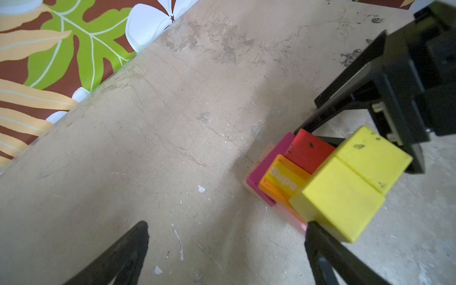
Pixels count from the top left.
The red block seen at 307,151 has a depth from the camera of 13 centimeters.
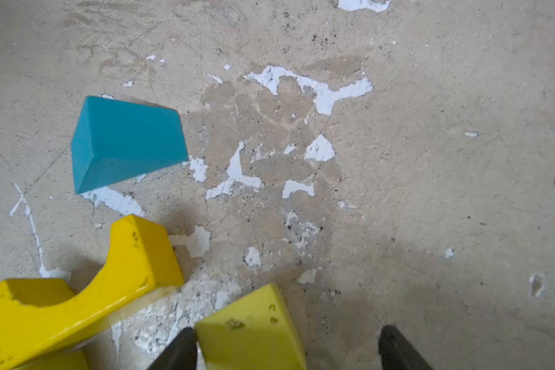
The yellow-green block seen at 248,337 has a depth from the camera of 9 centimeters.
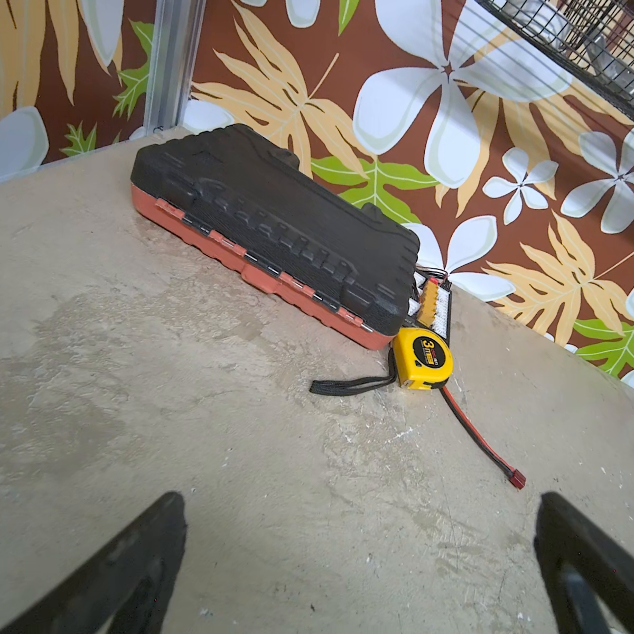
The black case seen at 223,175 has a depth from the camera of 33 centimeters.
